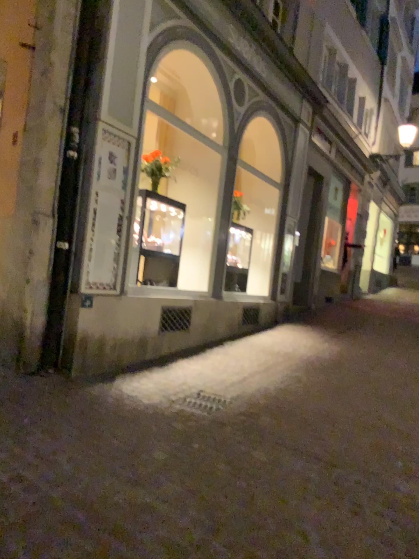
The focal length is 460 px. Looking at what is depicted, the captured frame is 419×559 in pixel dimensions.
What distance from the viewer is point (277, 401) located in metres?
3.96

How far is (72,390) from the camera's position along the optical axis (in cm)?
363

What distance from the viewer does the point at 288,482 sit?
2553 millimetres

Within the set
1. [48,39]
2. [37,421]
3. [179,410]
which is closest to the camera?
[37,421]

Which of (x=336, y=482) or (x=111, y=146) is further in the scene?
(x=111, y=146)

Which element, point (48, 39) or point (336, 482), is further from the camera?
point (48, 39)

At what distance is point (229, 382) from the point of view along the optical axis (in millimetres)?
4453

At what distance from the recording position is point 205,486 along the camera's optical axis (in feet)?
7.83

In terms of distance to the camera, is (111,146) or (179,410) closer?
(179,410)

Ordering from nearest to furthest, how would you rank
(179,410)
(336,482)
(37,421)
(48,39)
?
(336,482)
(37,421)
(179,410)
(48,39)

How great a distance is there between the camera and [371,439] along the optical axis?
3377 mm

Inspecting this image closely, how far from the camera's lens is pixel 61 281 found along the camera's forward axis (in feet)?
14.0

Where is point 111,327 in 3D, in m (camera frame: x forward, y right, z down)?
(4.66, -0.98, 0.55)

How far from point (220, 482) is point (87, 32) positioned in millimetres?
3991

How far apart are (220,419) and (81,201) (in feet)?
7.59

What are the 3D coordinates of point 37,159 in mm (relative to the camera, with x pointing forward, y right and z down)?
(4242, -1578, -1047)

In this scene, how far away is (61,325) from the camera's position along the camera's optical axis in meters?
4.27

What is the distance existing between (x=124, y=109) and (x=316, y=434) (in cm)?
338

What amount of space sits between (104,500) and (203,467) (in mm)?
641

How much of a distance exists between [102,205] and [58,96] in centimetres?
105

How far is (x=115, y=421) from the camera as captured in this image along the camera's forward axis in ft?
10.2

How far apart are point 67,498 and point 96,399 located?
1.38 meters

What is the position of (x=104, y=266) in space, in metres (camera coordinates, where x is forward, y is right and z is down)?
(4.58, -1.03, -0.07)
